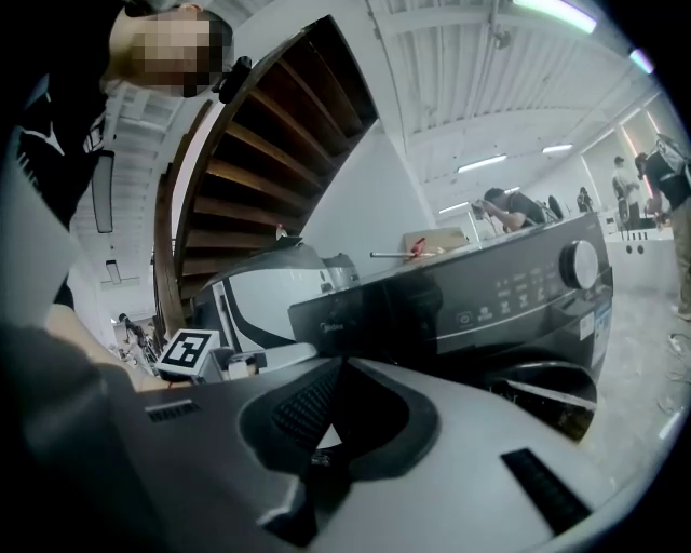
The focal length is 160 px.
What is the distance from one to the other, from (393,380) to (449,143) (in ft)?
11.643

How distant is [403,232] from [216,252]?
1.805m

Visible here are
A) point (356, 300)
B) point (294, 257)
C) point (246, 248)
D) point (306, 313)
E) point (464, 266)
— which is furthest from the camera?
point (246, 248)

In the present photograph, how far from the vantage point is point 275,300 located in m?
0.527

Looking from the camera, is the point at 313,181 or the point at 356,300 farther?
the point at 313,181

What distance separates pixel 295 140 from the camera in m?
1.085

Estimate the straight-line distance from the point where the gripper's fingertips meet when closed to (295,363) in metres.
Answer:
0.106

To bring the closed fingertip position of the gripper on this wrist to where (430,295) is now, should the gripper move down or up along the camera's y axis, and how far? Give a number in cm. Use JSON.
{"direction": "up", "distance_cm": 3.2}

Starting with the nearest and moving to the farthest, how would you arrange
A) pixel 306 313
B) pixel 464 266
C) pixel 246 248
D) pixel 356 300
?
pixel 464 266 < pixel 356 300 < pixel 306 313 < pixel 246 248

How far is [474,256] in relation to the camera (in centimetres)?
16.3

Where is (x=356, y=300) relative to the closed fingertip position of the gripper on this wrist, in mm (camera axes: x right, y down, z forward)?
(19, -21, 122)

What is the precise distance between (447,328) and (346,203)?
175.4 cm

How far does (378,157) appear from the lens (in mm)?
1523

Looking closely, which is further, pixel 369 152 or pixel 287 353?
pixel 369 152

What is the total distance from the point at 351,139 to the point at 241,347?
6.974ft

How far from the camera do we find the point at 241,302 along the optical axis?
0.522 meters

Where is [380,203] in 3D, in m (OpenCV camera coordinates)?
(0.339, -0.783, 1.591)

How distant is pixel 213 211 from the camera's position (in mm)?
940

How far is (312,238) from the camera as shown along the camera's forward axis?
185.2 cm

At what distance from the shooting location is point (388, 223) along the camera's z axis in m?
1.599

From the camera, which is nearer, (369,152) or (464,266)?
(464,266)

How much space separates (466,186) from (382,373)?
472.6 cm

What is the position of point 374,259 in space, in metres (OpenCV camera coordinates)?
(0.273, -0.197, 1.683)

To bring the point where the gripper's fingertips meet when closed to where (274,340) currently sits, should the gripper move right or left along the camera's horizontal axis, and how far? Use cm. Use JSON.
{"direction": "left", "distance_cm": 24.5}

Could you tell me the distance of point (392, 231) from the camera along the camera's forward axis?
159.9 centimetres

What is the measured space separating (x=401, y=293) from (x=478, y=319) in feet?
0.339

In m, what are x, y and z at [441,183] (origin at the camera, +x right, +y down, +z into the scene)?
(2.195, -2.258, 3.211)
